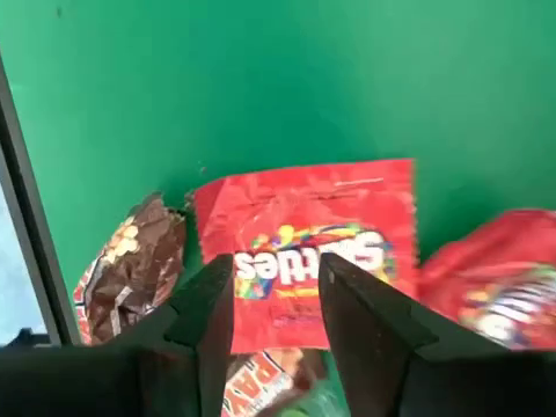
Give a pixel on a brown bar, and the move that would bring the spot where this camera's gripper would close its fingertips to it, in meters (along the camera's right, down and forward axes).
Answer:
(123,272), offset (-0.057, 0.005, 0.023)

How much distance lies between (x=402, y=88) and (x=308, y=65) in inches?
1.36

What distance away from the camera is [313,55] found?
0.138 metres

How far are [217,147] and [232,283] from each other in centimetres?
7.8

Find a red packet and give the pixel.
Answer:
(308, 248)

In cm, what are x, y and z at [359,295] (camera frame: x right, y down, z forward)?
(1.7, 1.8, 8.1)

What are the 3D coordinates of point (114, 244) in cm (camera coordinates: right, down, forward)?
(-6.1, 1.3, 13.4)

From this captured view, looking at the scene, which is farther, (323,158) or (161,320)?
(323,158)

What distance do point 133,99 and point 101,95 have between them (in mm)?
14

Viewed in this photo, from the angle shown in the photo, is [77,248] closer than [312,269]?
No

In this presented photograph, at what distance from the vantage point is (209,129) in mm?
149

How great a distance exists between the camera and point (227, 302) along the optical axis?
0.273 ft

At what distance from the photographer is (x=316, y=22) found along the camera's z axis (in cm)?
13.5

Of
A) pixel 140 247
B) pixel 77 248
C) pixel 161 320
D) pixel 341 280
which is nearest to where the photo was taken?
pixel 161 320

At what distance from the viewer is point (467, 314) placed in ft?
0.480

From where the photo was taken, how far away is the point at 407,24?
133 millimetres

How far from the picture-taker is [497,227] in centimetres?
14.4

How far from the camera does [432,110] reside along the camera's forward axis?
0.141m

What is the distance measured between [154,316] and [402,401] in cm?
4.5
